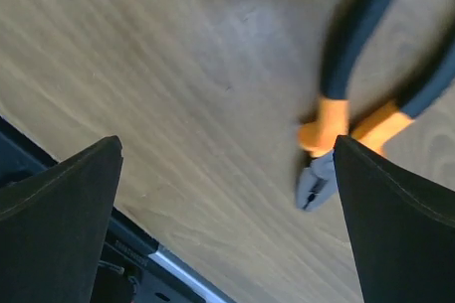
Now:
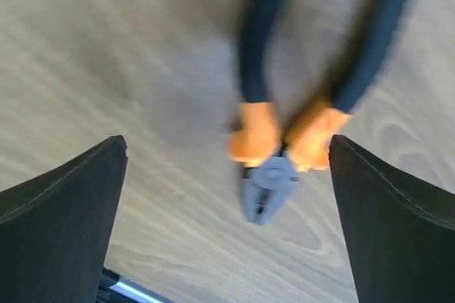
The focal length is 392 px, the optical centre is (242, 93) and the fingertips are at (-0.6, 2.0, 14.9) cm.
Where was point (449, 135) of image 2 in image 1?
out of view
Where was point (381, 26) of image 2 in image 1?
out of view
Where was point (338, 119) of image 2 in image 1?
[402, 123]
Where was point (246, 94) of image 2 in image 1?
[325, 92]
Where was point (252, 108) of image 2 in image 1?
[328, 104]
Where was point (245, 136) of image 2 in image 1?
[317, 128]
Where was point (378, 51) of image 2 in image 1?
[452, 68]
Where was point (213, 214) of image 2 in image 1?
[263, 197]
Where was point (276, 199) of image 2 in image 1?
[326, 189]
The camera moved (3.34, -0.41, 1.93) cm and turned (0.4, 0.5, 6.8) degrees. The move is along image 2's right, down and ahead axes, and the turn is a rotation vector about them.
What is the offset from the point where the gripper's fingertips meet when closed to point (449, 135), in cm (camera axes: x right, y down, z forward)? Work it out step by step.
Match in image 1: out of view, so can't triangulate
Depth ≈ 18.3 cm
Right of the camera = (x - centre x) · depth / focal length = (449 - 242) · 18.3 / 392 = 9.7 cm
Down from the camera = (y - centre y) · depth / focal length = (135 - 93) · 18.3 / 392 = 2.0 cm
Offset = (right, down, depth) - fingertips = (9.7, 2.0, 18.3) - (-0.6, 2.0, 14.9) = (10.3, 0.0, 3.4) cm
If I closed now, would that point be between the fingertips? no
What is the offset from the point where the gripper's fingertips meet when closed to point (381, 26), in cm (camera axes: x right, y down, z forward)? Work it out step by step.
Match in image 1: out of view, so can't triangulate
Depth ≈ 13.6 cm
Right of the camera = (x - centre x) · depth / focal length = (381 - 242) · 13.6 / 392 = 4.8 cm
Down from the camera = (y - centre y) · depth / focal length = (26 - 93) · 13.6 / 392 = -2.3 cm
Offset = (right, down, depth) - fingertips = (4.8, -2.3, 13.6) - (-0.6, 2.0, 14.9) = (5.4, -4.3, -1.3) cm
If I closed now, would that point be between the fingertips? no
